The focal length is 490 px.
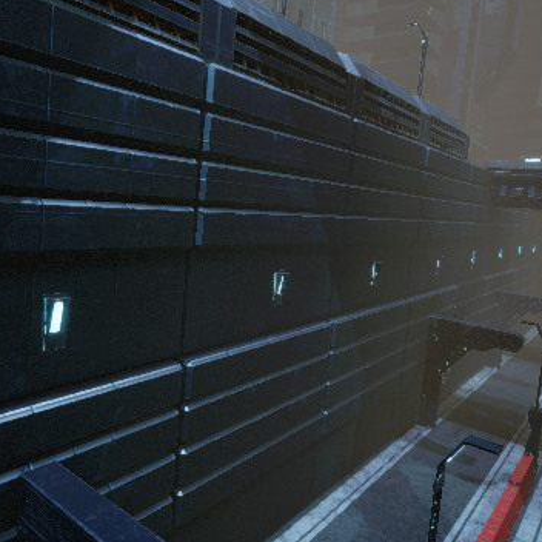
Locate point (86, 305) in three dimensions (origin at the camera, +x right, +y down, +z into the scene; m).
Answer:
(-3.09, 0.56, 8.21)

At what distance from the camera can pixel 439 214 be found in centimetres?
2091

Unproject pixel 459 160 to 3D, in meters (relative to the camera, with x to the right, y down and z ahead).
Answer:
(8.40, -4.96, 21.99)

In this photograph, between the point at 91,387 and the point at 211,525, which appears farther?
the point at 211,525

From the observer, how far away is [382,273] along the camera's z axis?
17661 mm

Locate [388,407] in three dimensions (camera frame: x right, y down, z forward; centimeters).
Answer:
(468, 537, 2006)

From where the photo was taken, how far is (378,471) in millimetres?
18266

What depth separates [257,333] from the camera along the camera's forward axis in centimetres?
1222

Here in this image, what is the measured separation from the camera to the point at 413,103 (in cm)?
1848

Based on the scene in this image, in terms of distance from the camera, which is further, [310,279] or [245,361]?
[310,279]

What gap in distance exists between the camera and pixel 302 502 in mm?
15444

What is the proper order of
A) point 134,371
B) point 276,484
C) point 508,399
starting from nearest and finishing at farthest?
point 134,371
point 276,484
point 508,399

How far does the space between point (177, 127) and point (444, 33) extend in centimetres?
5977

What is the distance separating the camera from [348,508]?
15.9 meters

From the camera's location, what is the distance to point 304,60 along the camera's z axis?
40.7ft

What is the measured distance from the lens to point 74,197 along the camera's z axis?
7.70m

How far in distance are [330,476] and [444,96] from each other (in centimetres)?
5396

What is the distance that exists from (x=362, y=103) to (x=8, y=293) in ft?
38.7

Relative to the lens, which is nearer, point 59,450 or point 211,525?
point 59,450

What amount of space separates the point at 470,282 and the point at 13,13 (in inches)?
984

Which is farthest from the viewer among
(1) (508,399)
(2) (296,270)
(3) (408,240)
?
(1) (508,399)

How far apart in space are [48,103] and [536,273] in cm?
4559

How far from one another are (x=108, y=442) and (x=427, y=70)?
190ft
